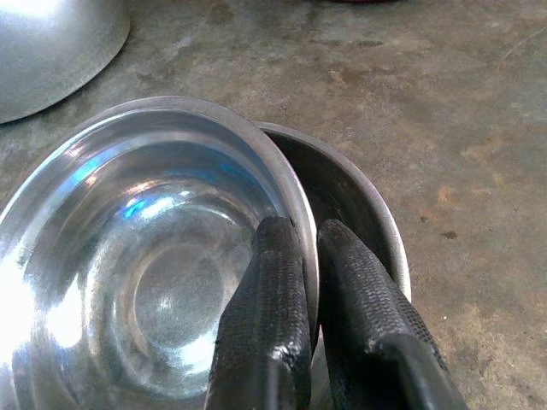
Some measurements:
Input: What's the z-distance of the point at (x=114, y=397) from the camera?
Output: Roughly 13.2 centimetres.
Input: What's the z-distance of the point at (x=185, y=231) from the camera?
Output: Roughly 15.6 centimetres.
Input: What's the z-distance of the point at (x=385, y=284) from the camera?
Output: Roughly 6.8 centimetres.
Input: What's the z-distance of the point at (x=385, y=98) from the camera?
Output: Roughly 20.4 centimetres.
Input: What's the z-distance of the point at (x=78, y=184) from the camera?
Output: Roughly 14.8 centimetres.
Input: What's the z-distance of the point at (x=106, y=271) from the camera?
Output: Roughly 15.5 centimetres.
